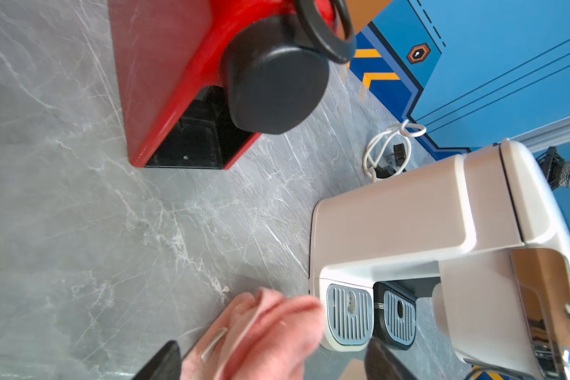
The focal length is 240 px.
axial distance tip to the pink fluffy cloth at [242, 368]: 2.3 inches
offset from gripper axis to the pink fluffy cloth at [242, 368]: 1.0 inches to the left / 4.0 inches down
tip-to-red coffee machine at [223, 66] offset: 1.1 inches to the left / 3.8 inches up / 3.4 inches forward
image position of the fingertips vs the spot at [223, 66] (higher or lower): lower
